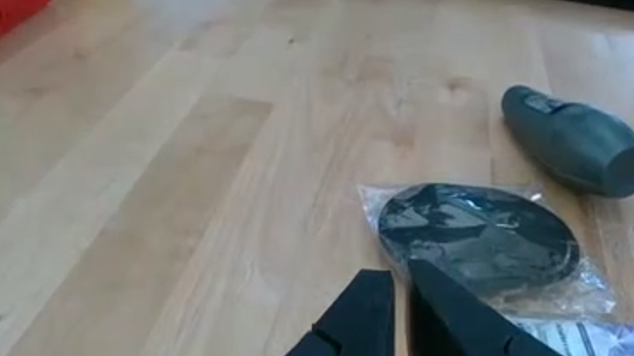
is the camera less than 57 cm away from the point at <299, 161>
Return JSON. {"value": true}
is the camera less than 20 cm away from the point at <64, 146>
Return JSON. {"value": false}
is the camera less than 40 cm away from the point at <240, 219>
Return JSON. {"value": true}
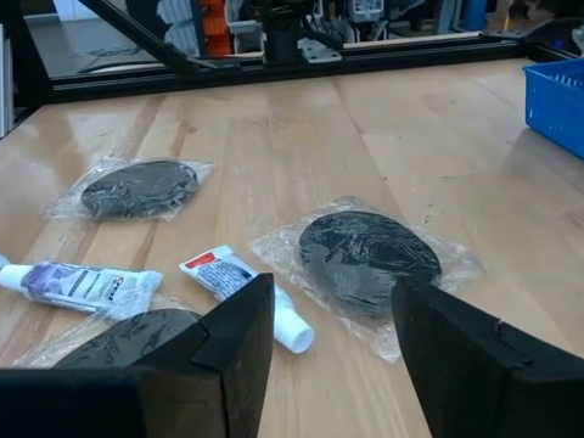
is the camera less than 9.5 cm away from the point at <399, 381>
Return JSON. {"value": false}
is the camera less than 75 cm away from the point at <298, 29>
Return JSON. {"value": true}
is the camera less than 100 cm away from the point at <293, 60>
Return JSON. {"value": true}
